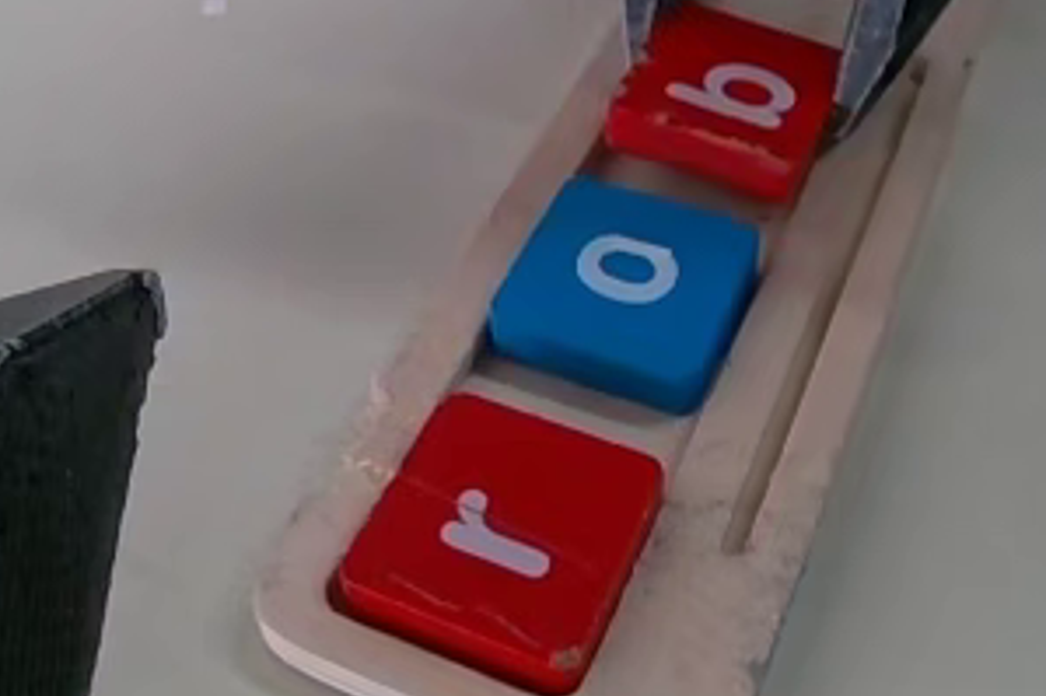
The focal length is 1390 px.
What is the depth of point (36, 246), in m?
0.220
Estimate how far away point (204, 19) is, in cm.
26.1
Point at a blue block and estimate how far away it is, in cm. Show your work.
Position in the image: (627, 288)
Opposite edges: (520, 255), (736, 327)
Size in pixels = sqrt((736 - 520)**2 + (327 - 255)**2) = 228 px
Physical size ~ 3.3 cm
Depth = focal length * physical size / size in pixels = 1390 * 3.3 / 228 = 20.1 cm
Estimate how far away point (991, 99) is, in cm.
23.7
